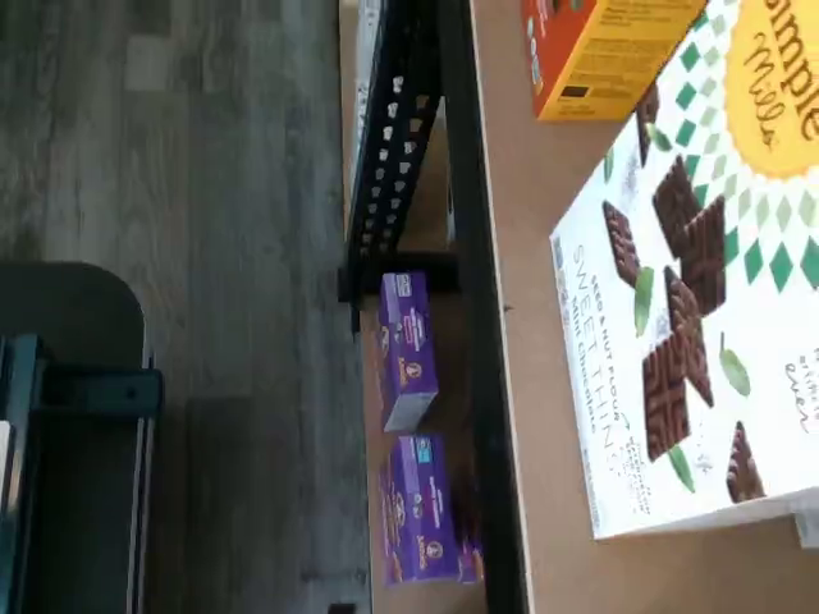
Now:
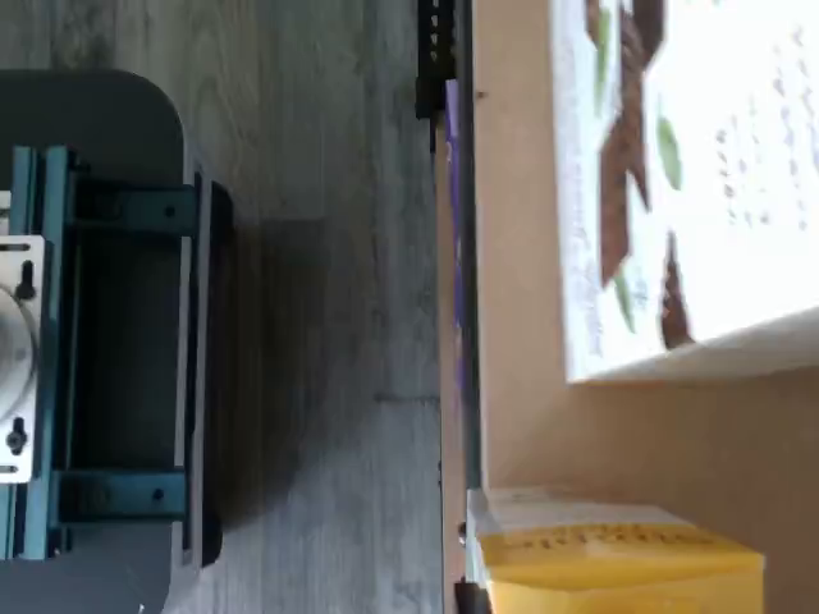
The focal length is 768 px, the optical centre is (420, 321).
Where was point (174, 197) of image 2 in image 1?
[137, 380]
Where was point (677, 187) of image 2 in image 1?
[744, 393]
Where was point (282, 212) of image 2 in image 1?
[208, 391]
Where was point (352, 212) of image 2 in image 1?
[278, 390]
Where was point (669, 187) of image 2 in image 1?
[736, 393]
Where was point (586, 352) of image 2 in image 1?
[628, 511]
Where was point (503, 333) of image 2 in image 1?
[541, 498]
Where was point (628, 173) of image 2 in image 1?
[687, 379]
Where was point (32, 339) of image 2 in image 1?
out of view
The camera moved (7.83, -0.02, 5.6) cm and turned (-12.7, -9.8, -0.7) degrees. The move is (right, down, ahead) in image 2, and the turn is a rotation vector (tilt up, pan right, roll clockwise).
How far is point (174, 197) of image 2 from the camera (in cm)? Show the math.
In image 1: (137, 380)
Lens distortion: small
Without the rotation = (137, 380) rotated by (12.7, 9.8, 0.7) degrees = (278, 207)
Shift in x = 278 − 174 = 104 px
Pixels from centre = 278 − 420 = -142 px
Depth = (focal length × move right − pixels from centre × move ahead) ÷ shift = (768 × 7.83 − (-142) × 5.6) ÷ 104 = (6013.44 − (-795.2)) ÷ 104 = 6808.64 ÷ 104 = 65.5 cm
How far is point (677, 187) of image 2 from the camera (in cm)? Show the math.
In image 1: (744, 393)
Lens distortion: small
Without the rotation = (744, 393) rotated by (12.7, 9.8, 0.7) degrees = (914, 226)
Shift in x = 914 − 677 = 237 px
Pixels from centre = 914 − 420 = 494 px
Depth = (focal length × move right − pixels from centre × move ahead) ÷ shift = (768 × 7.83 − 494 × 5.6) ÷ 237 = (6013.44 − 2766.4) ÷ 237 = 3247.04 ÷ 237 = 13.7 cm
